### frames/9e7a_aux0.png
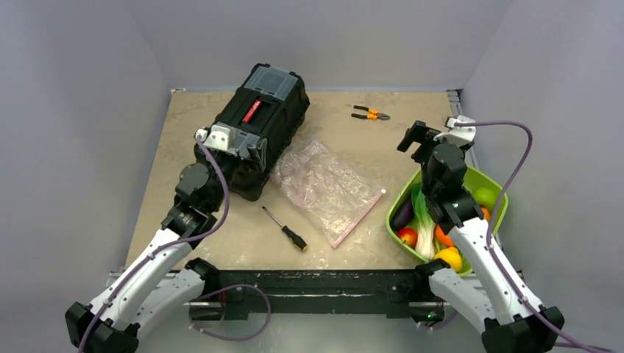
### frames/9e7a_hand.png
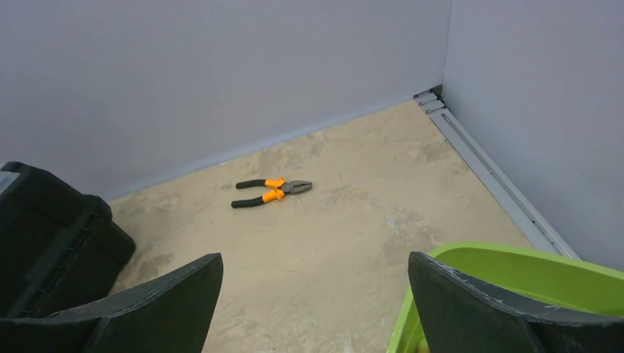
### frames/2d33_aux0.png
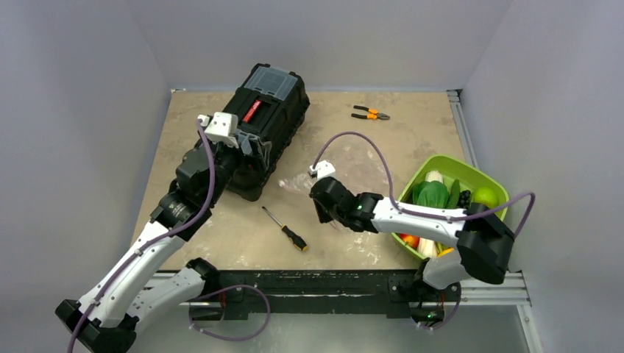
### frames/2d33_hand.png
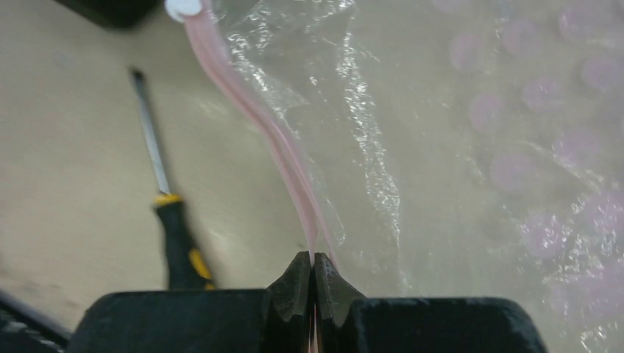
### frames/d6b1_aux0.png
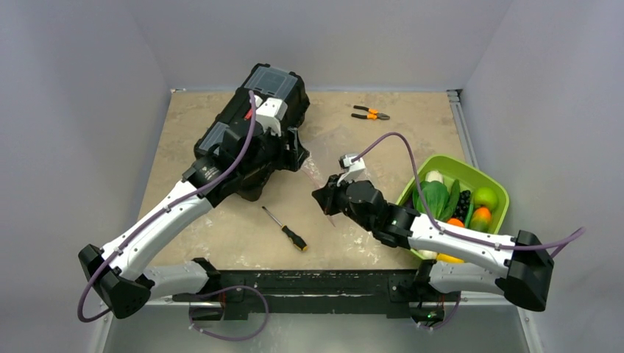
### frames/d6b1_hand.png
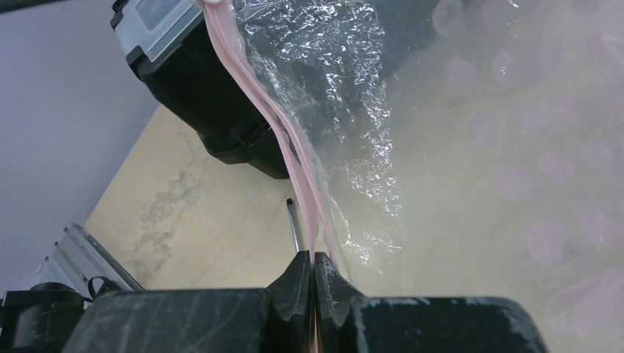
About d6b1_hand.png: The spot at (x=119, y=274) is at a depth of 0.485 metres.
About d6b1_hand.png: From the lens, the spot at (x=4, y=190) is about 0.509 metres away.
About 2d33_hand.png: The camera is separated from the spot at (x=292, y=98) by 0.229 metres.
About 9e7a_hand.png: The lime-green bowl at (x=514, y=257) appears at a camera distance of 0.336 metres.
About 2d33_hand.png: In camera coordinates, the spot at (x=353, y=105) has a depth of 0.225 metres.
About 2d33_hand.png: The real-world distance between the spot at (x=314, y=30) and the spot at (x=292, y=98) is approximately 0.051 metres.
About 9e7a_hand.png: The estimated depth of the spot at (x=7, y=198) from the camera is 0.375 metres.
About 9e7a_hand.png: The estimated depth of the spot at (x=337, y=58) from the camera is 0.568 metres.
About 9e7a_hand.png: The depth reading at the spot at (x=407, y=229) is 0.464 metres.
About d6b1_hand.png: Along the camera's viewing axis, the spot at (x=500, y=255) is 0.275 metres out.
